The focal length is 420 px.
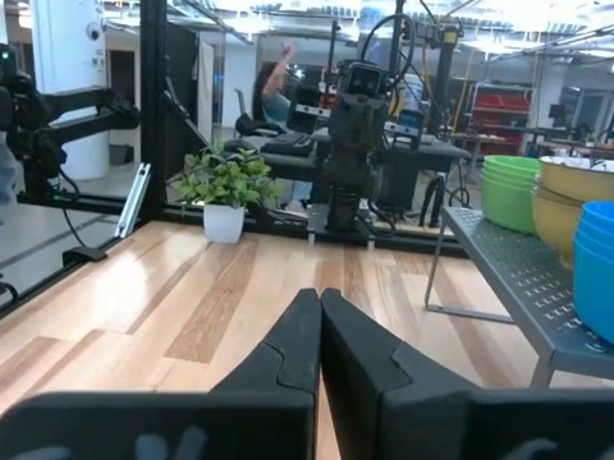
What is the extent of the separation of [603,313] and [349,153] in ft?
1.754

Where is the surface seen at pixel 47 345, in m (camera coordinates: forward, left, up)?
(0.377, 0.247, -0.110)

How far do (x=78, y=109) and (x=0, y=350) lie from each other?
0.500 metres

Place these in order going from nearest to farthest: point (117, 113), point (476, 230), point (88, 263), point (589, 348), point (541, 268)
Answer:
point (589, 348) < point (541, 268) < point (476, 230) < point (88, 263) < point (117, 113)

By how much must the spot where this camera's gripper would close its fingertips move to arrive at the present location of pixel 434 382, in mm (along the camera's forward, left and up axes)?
(-48, -15, -3)

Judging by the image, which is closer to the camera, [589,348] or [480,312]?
[589,348]

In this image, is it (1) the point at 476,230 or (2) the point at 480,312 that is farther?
(2) the point at 480,312

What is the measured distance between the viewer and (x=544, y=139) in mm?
3930

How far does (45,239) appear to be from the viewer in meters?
0.620

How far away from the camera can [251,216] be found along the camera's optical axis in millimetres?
768

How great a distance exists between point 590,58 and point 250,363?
15.450 feet

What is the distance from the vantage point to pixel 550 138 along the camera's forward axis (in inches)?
154.50

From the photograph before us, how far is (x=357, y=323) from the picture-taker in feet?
0.275

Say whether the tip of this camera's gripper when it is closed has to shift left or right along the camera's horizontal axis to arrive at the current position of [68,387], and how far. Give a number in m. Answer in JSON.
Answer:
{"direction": "left", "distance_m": 0.201}

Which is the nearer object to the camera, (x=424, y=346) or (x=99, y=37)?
(x=424, y=346)

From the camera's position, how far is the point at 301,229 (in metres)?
0.752

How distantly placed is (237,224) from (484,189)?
373 millimetres

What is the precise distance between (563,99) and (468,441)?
4608 millimetres

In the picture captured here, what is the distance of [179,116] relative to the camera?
2.373 ft

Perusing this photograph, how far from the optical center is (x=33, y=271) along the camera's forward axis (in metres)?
0.512

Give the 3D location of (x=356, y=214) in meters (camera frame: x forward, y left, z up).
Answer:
(0.764, -0.087, 0.029)

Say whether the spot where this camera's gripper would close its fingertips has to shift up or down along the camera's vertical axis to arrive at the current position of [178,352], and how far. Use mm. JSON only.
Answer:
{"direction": "down", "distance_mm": 99}

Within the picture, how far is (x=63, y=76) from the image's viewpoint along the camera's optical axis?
10.893 feet

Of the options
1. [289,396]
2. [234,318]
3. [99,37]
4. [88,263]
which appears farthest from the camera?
[99,37]

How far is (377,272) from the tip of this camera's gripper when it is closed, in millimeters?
550

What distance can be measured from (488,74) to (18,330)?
4.331 meters

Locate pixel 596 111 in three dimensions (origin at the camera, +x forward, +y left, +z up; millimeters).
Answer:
(3822, -2541, 1043)
